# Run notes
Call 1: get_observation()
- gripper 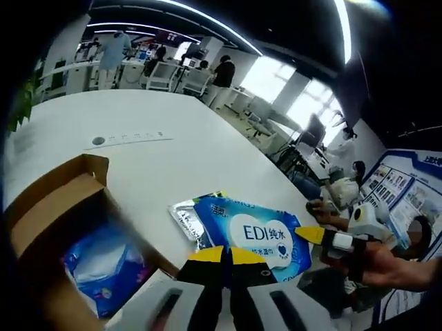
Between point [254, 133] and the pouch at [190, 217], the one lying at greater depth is point [254, 133].
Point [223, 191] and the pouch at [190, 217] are 5.3 inches apart.
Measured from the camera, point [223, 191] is 15.4 inches away.
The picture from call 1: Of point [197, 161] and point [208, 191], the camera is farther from point [197, 161].
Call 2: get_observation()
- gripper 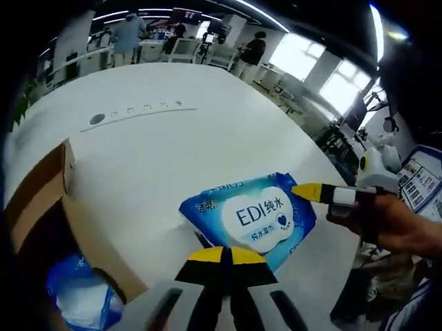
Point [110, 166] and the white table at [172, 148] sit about 4.4 inches from each other.
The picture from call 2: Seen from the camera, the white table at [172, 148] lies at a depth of 9.3 inches.
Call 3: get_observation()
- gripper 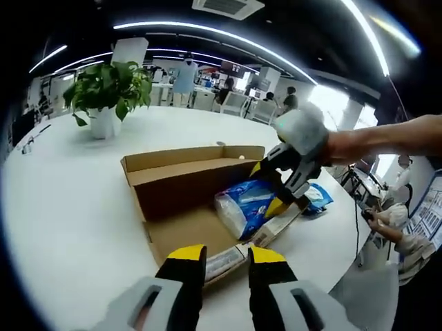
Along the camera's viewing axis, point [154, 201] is 8.3 inches out.
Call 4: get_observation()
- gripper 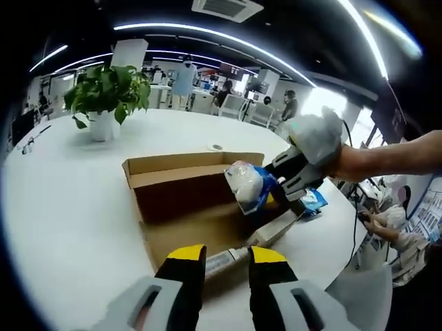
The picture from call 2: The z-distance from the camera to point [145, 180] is 7.3 inches.
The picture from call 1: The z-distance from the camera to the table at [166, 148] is 15.8 inches.
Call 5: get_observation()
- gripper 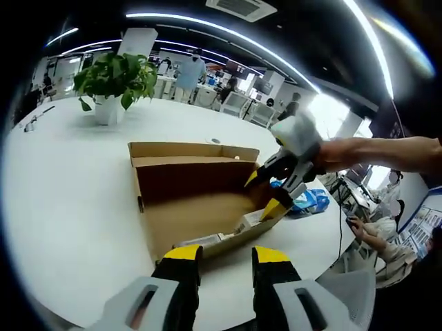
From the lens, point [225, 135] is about 27.5 inches away.
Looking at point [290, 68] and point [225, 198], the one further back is point [290, 68].
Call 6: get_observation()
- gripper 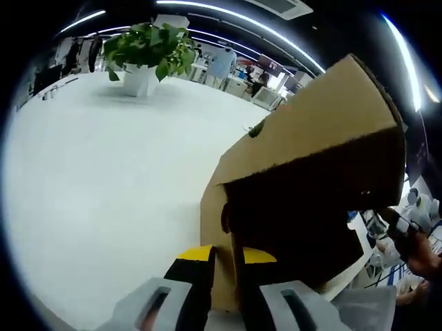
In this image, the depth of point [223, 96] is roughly 31.0 inches.
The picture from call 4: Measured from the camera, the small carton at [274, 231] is 9.1 inches away.
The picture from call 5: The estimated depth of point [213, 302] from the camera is 6.5 inches.
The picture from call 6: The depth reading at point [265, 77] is 86.9 inches.
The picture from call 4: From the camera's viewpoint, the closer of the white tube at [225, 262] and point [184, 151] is the white tube at [225, 262].
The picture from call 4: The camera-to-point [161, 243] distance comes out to 8.4 inches.
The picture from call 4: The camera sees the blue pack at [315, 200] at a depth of 15.8 inches.
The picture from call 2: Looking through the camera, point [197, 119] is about 12.2 inches away.
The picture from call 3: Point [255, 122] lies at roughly 44.0 inches from the camera.
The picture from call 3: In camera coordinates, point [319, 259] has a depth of 10.0 inches.
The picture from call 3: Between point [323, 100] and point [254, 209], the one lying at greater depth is point [323, 100].
